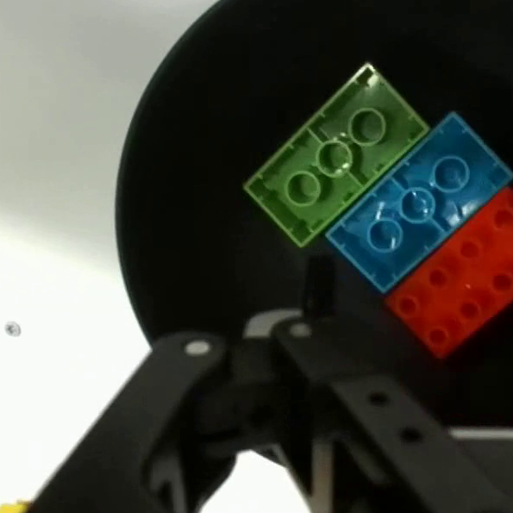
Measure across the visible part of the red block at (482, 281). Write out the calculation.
Physical size ≈ 2.9 cm
Edge pixels: (446, 241), (505, 306)
Apparent size = √((505 - 446)² + (306 - 241)²) = 88 px
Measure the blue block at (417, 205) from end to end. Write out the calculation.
Physical size ≈ 6.0 cm
Edge pixels: (355, 265), (483, 143)
Apparent size = √((483 - 355)² + (265 - 143)²) = 177 px
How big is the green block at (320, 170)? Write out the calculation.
Physical size ≈ 6.1 cm
Edge pixels: (272, 217), (399, 95)
Apparent size = √((399 - 272)² + (217 - 95)²) = 176 px
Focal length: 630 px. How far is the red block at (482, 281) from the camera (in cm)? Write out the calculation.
Depth = focal length × physical size / apparent size = 630 × 2.9 / 88 = 20.8 cm
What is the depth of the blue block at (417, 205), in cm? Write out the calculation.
Depth = focal length × physical size / apparent size = 630 × 6.0 / 177 = 21.4 cm
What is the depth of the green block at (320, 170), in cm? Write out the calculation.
Depth = focal length × physical size / apparent size = 630 × 6.1 / 176 = 21.8 cm
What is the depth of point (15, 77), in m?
0.258
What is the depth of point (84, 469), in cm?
8.6
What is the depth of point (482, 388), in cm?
23.2
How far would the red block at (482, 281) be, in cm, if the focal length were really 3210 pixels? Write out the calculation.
Depth = focal length × physical size / apparent size = 3210 × 2.9 / 88 = 105.8 cm
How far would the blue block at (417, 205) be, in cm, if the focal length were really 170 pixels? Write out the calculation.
Depth = focal length × physical size / apparent size = 170 × 6.0 / 177 = 5.8 cm
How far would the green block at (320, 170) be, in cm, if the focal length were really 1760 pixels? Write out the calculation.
Depth = focal length × physical size / apparent size = 1760 × 6.1 / 176 = 61.0 cm
